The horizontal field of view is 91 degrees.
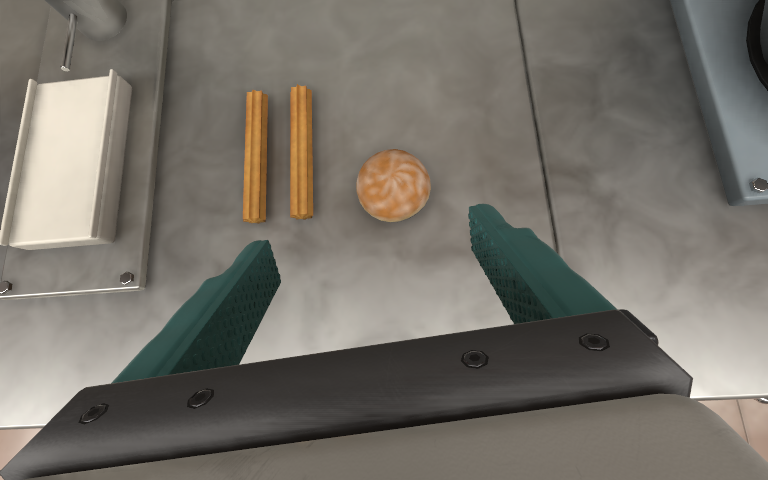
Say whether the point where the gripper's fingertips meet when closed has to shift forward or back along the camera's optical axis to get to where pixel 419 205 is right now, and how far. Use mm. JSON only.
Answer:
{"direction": "forward", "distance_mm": 173}

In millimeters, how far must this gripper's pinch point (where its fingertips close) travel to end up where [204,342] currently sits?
90

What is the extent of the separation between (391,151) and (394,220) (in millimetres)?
66

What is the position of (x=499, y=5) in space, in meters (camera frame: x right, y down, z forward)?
(0.133, -0.270, 0.435)

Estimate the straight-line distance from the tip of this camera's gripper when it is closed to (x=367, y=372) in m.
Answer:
0.119

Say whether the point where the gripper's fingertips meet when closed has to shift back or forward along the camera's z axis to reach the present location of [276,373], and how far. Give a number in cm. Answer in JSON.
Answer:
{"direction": "back", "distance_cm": 11.3}

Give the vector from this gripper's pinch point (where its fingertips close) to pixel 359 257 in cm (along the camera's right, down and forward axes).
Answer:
(-1.9, 1.5, 19.6)

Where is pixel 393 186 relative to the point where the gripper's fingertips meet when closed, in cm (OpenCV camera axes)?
(1.5, -5.2, 16.1)

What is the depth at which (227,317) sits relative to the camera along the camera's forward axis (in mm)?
131

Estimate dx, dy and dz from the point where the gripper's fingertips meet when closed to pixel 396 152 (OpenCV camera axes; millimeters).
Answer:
(18, -86, 176)

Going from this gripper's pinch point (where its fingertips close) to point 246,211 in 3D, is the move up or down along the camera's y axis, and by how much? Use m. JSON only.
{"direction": "up", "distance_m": 0.032}

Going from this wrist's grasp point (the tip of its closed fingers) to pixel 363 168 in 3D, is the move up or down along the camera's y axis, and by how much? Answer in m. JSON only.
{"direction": "up", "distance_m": 0.072}

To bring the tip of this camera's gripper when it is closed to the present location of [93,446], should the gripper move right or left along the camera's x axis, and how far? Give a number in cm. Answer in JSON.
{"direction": "left", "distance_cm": 4.2}

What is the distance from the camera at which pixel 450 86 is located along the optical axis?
0.417m

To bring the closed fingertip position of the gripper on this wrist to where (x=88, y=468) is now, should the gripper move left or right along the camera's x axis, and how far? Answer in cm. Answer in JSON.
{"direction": "left", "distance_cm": 4.2}

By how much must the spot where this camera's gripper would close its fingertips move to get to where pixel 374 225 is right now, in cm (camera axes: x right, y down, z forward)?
(-0.4, -1.8, 20.2)

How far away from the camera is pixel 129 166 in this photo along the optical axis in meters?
0.418

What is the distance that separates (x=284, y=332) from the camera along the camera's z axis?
37.2cm

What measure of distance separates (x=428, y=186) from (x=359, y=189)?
66 mm

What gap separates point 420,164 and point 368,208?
0.065 metres
